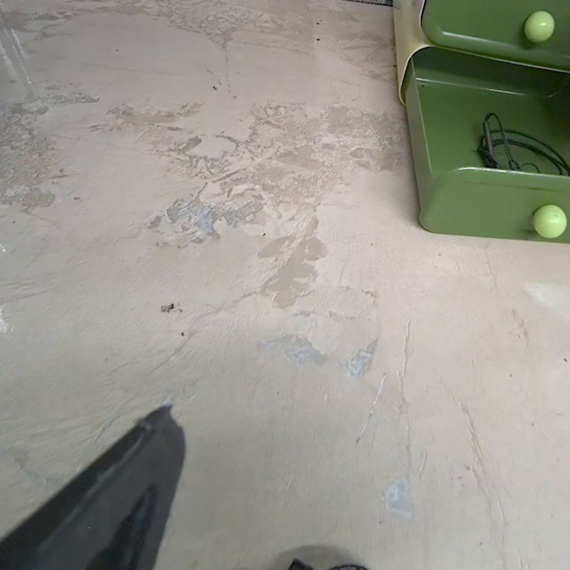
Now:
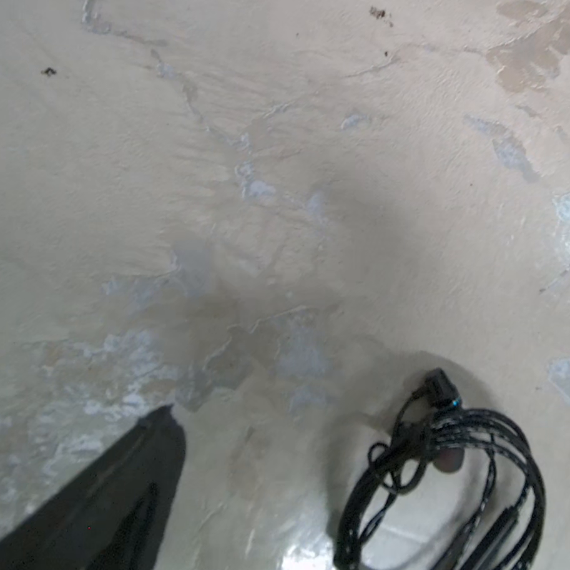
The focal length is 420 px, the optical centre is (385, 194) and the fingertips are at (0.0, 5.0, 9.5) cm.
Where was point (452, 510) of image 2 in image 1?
out of view
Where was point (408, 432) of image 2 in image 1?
out of view
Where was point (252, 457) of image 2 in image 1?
out of view
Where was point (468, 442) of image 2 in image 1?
out of view
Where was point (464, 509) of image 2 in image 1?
out of view
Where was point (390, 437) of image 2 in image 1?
out of view
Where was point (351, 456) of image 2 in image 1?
out of view
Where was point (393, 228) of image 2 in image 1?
[225, 466]
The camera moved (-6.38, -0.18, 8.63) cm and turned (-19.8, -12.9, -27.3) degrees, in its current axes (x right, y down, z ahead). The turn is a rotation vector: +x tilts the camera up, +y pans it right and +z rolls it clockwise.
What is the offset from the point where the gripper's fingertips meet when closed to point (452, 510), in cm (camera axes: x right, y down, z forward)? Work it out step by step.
Same point in image 1: out of view, so can't triangulate
Depth ≈ 14.7 cm
Right of the camera ≈ 2.4 cm
Down from the camera ≈ 10.4 cm
Offset = (right, down, depth) − fingertips = (2.4, 10.4, 14.7) − (0.0, 5.0, 9.5) = (2.4, 5.4, 5.2) cm
If I closed now, would that point be between the fingertips? no
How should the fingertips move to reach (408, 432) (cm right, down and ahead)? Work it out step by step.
Same point in image 1: out of view, so can't triangulate
Depth ≈ 13.4 cm
Right of the camera ≈ 0.7 cm
Down from the camera ≈ 7.2 cm
Offset = (right, down, depth) − fingertips = (0.7, 7.2, 13.4) − (0.0, 5.0, 9.5) = (0.7, 2.2, 3.9) cm
If I closed now, would that point be between the fingertips? no
